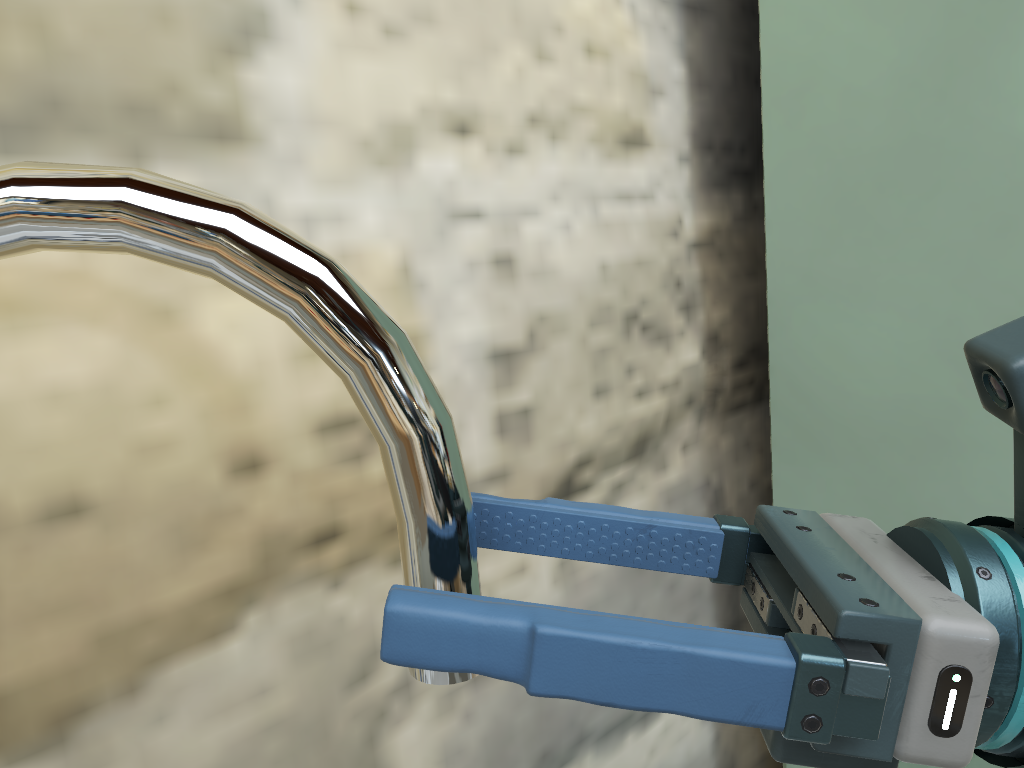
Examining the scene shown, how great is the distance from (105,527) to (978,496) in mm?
532

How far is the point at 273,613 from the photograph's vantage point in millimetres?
414

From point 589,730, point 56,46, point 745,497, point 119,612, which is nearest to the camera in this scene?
point 56,46

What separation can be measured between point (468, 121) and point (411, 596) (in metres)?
0.367

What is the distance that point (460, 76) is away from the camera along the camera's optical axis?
0.473 metres

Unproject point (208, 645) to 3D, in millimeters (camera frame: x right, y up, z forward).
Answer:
(-156, -134, 388)

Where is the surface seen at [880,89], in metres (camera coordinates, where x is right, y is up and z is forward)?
(0.252, 0.201, 0.516)

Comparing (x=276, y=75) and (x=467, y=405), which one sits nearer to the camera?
(x=276, y=75)

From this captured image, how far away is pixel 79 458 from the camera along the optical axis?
337mm

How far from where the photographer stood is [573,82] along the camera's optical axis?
543mm

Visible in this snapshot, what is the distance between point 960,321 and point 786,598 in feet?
1.205

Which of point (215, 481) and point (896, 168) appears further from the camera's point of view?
point (896, 168)

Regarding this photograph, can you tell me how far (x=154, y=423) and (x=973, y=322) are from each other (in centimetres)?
49.8

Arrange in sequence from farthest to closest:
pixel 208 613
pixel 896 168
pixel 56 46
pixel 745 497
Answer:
pixel 745 497, pixel 896 168, pixel 208 613, pixel 56 46

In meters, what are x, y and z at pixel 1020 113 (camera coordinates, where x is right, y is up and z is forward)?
(0.310, 0.165, 0.461)

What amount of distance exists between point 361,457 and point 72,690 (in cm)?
17.6

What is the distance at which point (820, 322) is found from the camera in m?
0.575

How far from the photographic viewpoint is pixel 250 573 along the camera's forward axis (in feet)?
1.303

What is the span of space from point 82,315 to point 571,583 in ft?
1.266

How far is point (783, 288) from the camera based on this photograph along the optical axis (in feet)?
1.942

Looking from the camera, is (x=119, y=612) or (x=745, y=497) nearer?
(x=119, y=612)

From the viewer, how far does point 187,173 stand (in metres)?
0.370

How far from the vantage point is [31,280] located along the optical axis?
322mm
